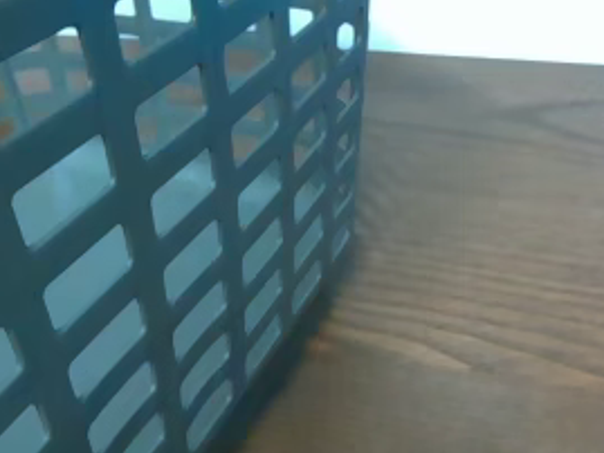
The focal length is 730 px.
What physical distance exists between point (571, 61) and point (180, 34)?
479 mm

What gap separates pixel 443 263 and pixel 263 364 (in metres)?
0.138

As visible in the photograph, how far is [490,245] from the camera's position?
388 mm

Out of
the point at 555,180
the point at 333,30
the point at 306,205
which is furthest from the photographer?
the point at 555,180

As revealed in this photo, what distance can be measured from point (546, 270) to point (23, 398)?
11.05 inches

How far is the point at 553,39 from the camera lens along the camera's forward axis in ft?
1.864

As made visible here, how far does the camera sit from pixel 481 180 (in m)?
0.441

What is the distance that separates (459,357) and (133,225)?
196 mm

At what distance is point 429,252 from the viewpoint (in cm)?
38.7

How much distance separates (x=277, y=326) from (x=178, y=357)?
0.071 metres

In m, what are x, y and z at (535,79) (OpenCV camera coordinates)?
(0.179, -0.112, 0.550)

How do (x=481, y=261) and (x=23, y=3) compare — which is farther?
(x=481, y=261)

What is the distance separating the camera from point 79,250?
0.157 meters

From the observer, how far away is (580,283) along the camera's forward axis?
13.99 inches

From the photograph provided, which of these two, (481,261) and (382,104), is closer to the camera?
(481,261)

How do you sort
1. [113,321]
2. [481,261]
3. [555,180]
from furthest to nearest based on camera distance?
[555,180]
[481,261]
[113,321]

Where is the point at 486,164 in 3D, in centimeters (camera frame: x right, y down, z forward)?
(11.7, -3.9, 45.6)

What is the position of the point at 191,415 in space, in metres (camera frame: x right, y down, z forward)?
(-0.034, 0.060, 0.230)

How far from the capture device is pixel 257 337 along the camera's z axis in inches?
10.31

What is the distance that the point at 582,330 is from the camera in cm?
32.9

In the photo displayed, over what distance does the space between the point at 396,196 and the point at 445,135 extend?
8.0 cm

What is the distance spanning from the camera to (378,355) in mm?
330

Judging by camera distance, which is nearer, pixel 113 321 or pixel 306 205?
pixel 113 321
